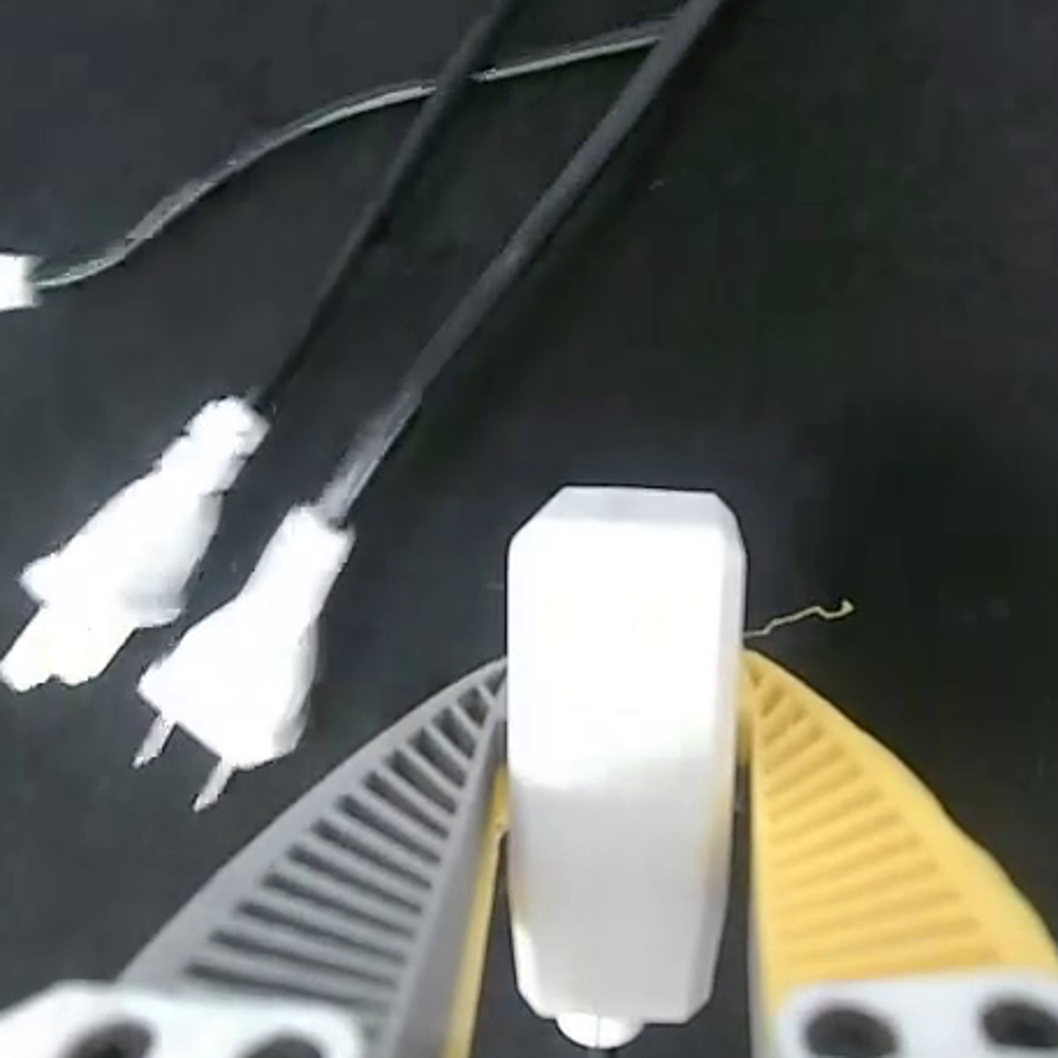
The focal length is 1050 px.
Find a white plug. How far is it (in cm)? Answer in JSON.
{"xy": [116, 579], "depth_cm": 17.3}
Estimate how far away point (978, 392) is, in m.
0.167
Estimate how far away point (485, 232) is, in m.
0.183
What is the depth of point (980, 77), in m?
0.171
